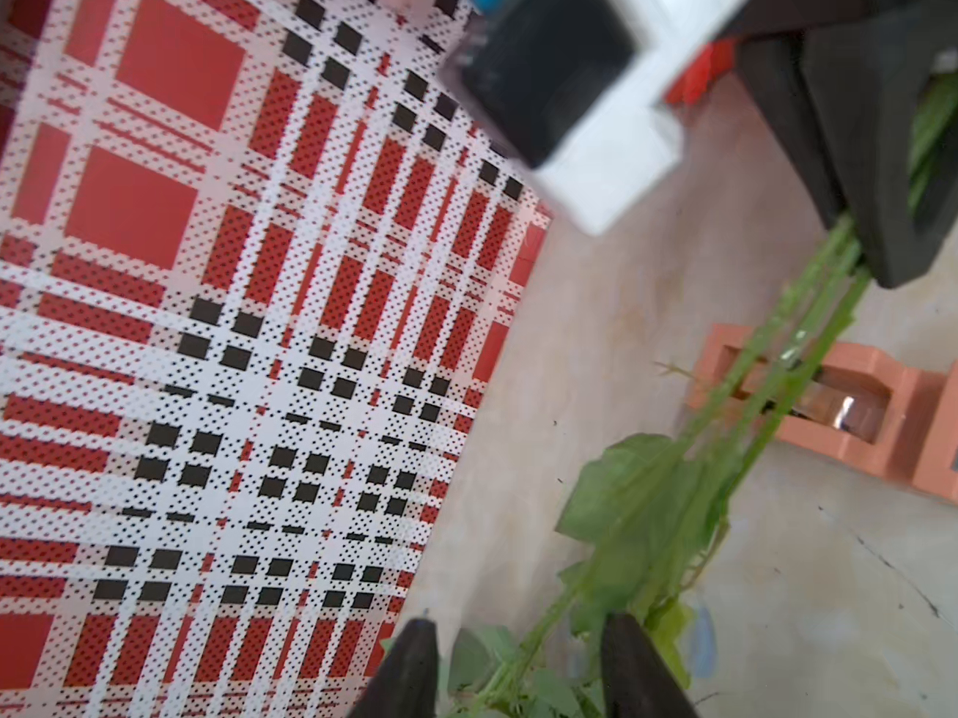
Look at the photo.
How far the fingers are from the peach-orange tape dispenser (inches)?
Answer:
approximately 7.2 inches
